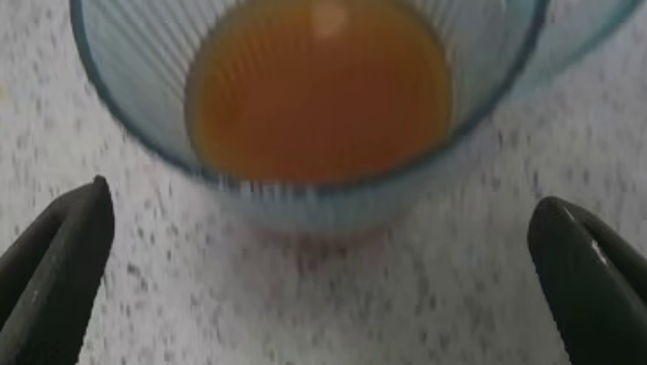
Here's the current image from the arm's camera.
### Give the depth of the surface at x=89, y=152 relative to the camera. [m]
0.212 m.

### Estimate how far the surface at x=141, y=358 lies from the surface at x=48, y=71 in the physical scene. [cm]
12.0 cm.

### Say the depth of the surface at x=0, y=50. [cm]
22.6 cm.

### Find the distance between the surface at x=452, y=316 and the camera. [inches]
7.5 in.

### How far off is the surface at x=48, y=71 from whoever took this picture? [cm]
22.2 cm.

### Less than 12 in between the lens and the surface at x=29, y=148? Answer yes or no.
Yes.

